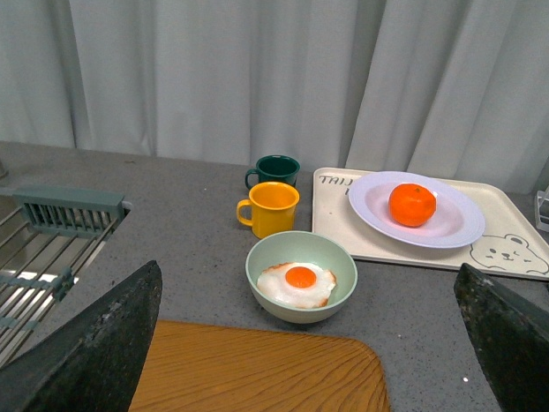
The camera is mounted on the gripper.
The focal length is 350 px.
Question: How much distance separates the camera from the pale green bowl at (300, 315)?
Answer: 0.377 m

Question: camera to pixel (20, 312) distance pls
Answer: 0.465 m

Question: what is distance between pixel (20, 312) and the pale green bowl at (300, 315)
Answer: 0.380 m

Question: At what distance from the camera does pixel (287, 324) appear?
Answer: 0.421 m

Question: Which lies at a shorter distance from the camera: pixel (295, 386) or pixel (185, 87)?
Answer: Pixel (295, 386)

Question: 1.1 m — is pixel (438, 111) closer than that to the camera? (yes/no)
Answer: Yes

